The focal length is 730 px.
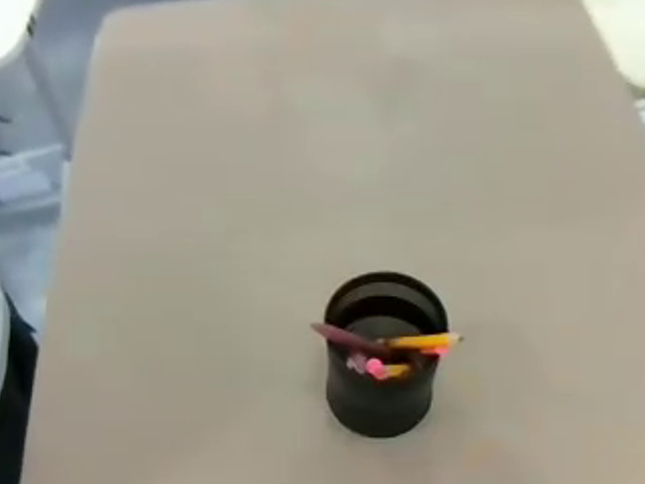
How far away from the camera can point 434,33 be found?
2.703 ft

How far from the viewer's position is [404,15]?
84.5 cm

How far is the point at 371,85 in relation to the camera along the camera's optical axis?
2.524ft

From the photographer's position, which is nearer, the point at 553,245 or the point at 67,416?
the point at 67,416

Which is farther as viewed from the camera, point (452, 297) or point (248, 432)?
point (452, 297)

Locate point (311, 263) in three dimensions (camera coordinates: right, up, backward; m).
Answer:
(-0.009, -0.018, -0.632)

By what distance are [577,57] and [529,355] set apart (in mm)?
400

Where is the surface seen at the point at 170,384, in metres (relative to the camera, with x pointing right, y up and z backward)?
(-0.121, -0.112, -0.565)

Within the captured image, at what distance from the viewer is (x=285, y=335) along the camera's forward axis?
58.9 cm

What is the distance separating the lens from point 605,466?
512 millimetres

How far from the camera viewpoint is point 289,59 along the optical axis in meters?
0.80

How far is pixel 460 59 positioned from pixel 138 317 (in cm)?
45.2

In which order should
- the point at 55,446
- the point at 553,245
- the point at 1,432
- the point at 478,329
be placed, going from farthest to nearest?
the point at 1,432, the point at 553,245, the point at 478,329, the point at 55,446

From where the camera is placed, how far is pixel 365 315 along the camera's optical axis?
51.9cm

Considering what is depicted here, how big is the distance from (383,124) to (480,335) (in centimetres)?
25.4

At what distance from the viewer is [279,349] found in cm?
58.2

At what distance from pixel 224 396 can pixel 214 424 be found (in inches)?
0.98

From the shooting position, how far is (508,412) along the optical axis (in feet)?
1.78

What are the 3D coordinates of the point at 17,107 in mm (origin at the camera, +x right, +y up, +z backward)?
(-993, 465, -2246)

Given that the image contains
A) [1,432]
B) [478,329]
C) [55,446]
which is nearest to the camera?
[55,446]

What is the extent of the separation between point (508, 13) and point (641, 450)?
0.55m

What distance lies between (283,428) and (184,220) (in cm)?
22.7

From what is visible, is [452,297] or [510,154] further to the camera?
[510,154]
